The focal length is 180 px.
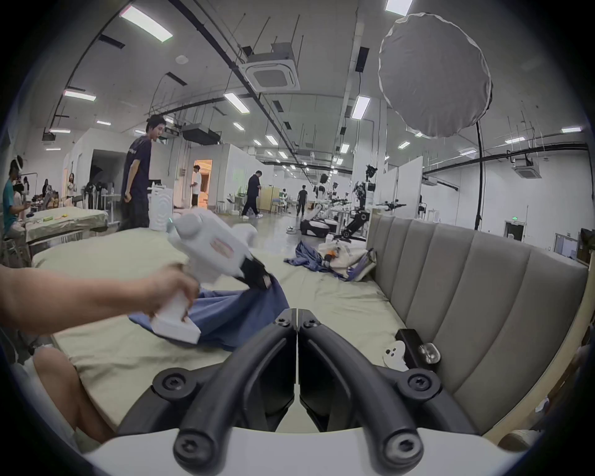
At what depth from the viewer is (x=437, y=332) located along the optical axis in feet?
1.028

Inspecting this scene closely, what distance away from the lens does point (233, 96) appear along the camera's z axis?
11.099ft

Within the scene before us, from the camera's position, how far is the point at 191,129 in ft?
17.167

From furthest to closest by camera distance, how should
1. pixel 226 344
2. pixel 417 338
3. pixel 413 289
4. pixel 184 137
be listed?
pixel 184 137 > pixel 413 289 > pixel 417 338 > pixel 226 344

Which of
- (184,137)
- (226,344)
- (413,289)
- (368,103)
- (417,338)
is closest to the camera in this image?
(226,344)

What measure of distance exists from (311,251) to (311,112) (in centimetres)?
716.6

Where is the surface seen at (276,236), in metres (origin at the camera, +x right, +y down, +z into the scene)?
(-0.476, -0.041, 3.990)

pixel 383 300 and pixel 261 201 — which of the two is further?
pixel 261 201

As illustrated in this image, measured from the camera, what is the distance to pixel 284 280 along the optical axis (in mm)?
762

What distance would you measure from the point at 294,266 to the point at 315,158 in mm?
7554

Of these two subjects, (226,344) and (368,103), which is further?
(368,103)

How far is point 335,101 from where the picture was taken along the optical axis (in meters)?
5.289

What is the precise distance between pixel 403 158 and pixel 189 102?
341.76 inches

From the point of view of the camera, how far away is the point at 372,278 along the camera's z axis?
2.825ft

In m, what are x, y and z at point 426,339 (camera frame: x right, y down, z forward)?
(0.354, 0.276, 0.345)

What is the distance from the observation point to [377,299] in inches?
25.24

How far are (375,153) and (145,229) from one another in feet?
21.465

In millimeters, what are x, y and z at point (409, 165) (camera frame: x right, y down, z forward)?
(1867, -1217, 2409)

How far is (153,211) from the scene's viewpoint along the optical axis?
2.427m

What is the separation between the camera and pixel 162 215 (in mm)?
2650

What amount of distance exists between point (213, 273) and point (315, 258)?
2.565 ft

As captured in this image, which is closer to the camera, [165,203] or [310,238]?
[165,203]

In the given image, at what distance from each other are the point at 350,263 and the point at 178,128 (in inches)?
331.37
